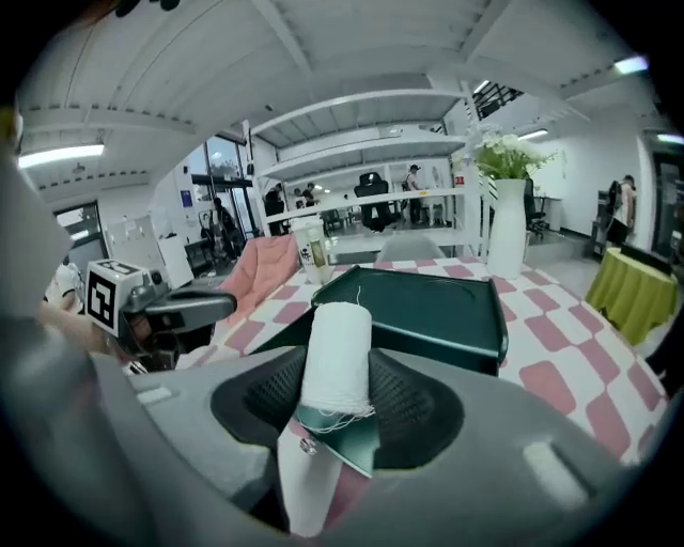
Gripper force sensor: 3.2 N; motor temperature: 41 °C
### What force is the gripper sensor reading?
The gripper force sensor reads 3.2 N.

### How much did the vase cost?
I can't tell the vase's price from the photo.

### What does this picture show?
A gripper holds a roll of white thread above a checkered table with a dark green tray, a cup and a vase of white flowers, in a large room with shelves and people in the background.

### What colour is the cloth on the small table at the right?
Yellow-green

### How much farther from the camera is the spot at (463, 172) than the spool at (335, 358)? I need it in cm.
Approx. 105.9 cm.

